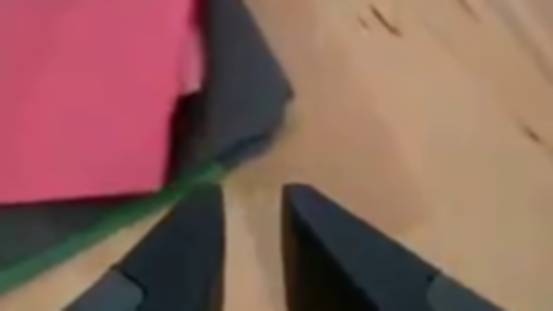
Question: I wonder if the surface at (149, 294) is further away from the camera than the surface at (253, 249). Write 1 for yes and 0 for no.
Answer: 0

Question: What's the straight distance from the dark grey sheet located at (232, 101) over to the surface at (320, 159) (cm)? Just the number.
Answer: 3.9

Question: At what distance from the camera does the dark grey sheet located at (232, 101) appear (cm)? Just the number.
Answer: 23.4

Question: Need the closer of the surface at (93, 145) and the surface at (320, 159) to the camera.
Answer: surface at (320, 159)

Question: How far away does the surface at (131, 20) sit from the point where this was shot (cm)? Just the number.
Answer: 26.2

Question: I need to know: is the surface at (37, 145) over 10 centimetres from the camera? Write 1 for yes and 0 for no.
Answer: 1

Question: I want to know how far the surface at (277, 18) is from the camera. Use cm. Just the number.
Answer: 23.9

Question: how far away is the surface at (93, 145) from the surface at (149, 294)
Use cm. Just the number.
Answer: 19.0

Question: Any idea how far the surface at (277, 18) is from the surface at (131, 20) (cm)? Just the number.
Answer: 6.1

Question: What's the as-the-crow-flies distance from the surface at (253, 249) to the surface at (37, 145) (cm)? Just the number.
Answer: 10.2

